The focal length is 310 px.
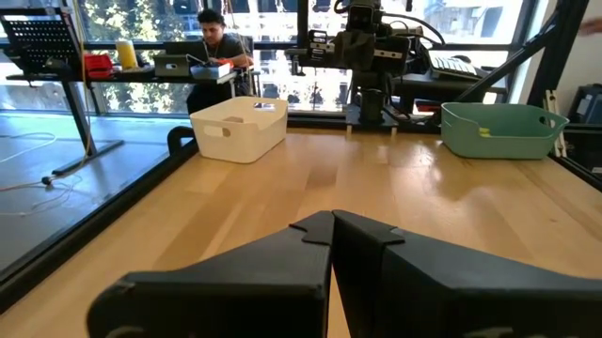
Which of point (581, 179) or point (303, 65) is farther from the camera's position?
point (303, 65)

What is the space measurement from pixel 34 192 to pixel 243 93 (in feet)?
5.78

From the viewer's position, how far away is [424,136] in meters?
0.73

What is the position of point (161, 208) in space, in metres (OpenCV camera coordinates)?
(-0.209, 0.055, 0.445)

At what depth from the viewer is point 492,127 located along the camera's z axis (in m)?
0.69

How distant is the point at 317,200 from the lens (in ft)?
1.52

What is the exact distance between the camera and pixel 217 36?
2457 millimetres

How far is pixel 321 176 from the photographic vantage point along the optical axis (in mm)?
541

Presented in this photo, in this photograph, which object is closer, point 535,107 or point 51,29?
point 535,107

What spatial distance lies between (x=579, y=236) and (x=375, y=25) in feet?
1.56

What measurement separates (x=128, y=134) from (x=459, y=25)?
3.62 metres

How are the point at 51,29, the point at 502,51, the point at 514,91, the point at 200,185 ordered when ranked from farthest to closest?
the point at 502,51 > the point at 514,91 > the point at 51,29 > the point at 200,185

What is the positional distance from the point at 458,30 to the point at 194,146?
3.02m

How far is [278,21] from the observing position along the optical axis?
299.4 centimetres

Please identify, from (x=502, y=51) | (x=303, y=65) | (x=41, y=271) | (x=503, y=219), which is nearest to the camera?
(x=41, y=271)

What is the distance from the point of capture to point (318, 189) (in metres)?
0.50

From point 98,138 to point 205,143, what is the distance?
3.44 metres

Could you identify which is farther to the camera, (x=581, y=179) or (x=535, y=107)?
(x=535, y=107)

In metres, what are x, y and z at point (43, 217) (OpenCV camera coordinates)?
(-1.700, 0.298, 1.967)

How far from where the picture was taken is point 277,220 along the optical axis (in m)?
0.42

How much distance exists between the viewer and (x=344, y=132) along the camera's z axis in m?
0.75

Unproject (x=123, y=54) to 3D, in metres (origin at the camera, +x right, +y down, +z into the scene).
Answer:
(-1.347, -0.876, 2.255)

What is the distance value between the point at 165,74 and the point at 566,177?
84.84 inches
